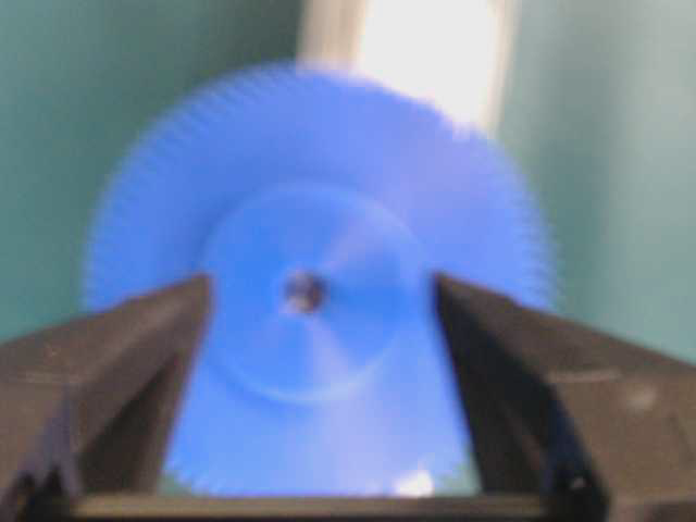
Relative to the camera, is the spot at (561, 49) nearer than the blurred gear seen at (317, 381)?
no
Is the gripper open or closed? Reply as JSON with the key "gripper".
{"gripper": "open"}
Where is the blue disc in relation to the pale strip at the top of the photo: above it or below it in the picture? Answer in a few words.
Below the pale strip
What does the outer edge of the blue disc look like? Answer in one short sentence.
It is lined with many small, fine teeth.
